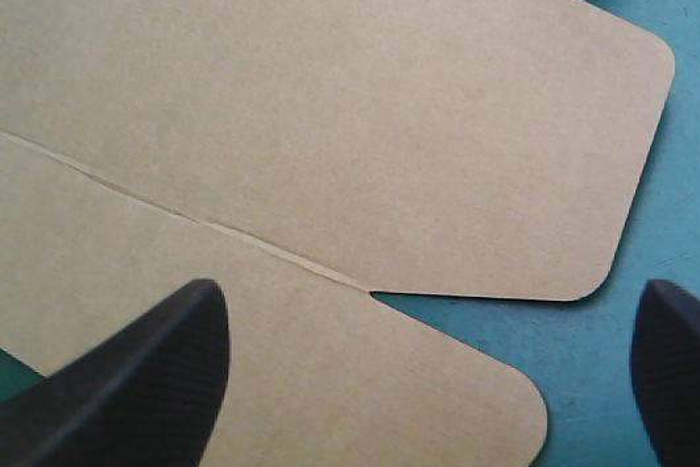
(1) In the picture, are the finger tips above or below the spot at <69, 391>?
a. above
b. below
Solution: a
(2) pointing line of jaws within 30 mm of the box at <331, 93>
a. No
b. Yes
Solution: a
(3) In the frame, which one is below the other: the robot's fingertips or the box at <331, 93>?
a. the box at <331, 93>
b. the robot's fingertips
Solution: b
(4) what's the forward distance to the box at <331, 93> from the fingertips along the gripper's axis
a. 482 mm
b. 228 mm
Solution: b
